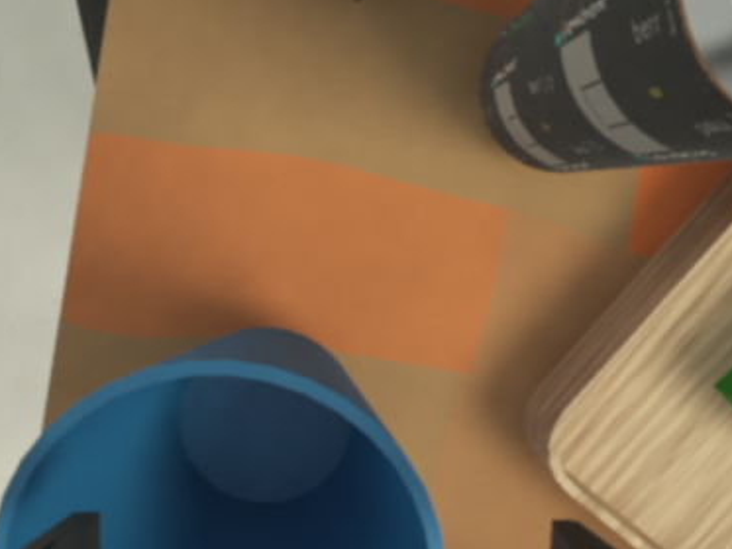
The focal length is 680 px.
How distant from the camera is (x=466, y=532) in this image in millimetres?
242

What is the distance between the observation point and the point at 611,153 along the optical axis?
6.10 inches

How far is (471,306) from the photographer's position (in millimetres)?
232

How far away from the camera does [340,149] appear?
223 mm

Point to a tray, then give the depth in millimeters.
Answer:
[729, 487], 241 millimeters

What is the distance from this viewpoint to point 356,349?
0.760 feet

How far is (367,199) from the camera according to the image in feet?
0.740

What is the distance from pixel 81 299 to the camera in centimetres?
22.5
